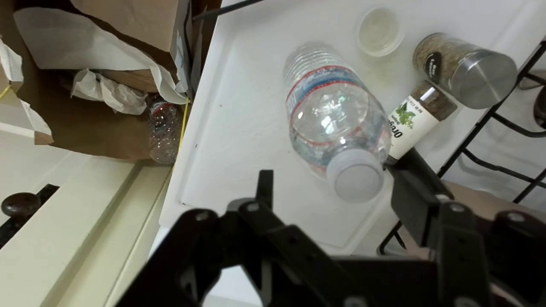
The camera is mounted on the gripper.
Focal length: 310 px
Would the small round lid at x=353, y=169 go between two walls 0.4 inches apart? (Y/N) N
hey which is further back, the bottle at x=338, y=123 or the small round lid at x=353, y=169 bottle
